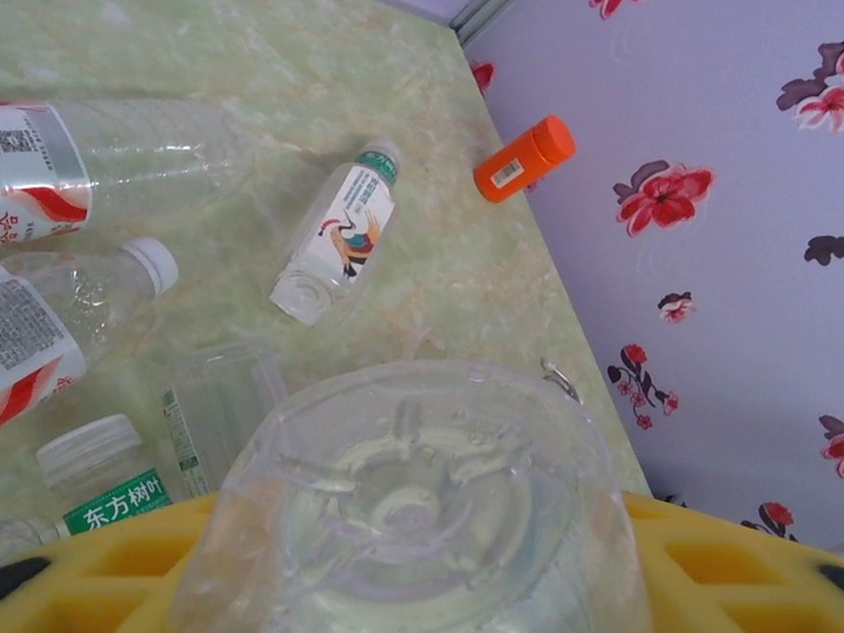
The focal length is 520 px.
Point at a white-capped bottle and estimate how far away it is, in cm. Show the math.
Pixel: (100, 161)
Opposite edges: (121, 101), (127, 217)
Size in the image = √((127 − 121)² + (217 − 101)²) = 116 px
Physical size ≈ 6.4 cm
Depth = focal length × physical size / size in the image = 520 × 6.4 / 116 = 28.7 cm
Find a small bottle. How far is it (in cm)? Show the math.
Pixel: (332, 251)
Opposite edges: (307, 212), (376, 246)
Size in the image = √((376 − 307)² + (246 − 212)²) = 77 px
Physical size ≈ 5.3 cm
Depth = focal length × physical size / size in the image = 520 × 5.3 / 77 = 35.8 cm
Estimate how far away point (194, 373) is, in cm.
28.5
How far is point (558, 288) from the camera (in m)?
0.661
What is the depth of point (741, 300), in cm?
60.2
